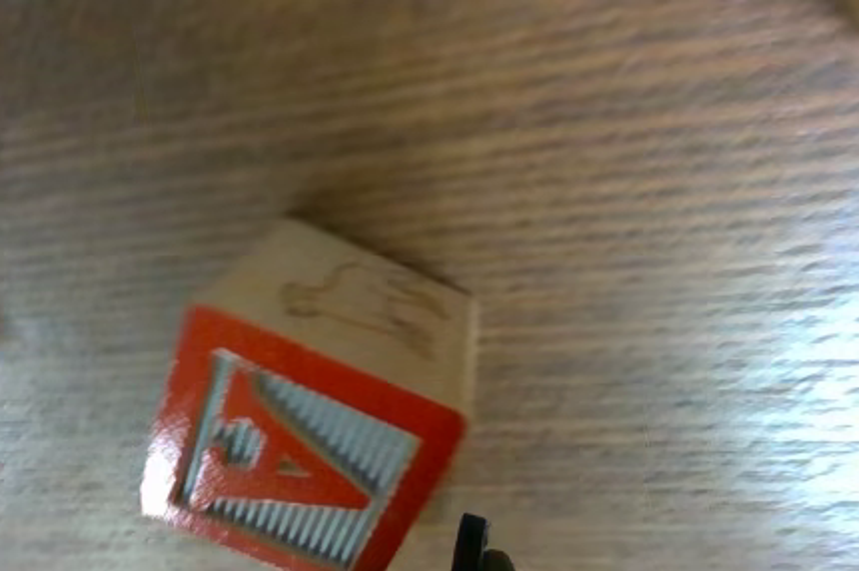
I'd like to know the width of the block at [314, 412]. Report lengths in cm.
3.2 cm.
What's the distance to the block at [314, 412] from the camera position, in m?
0.071 m.
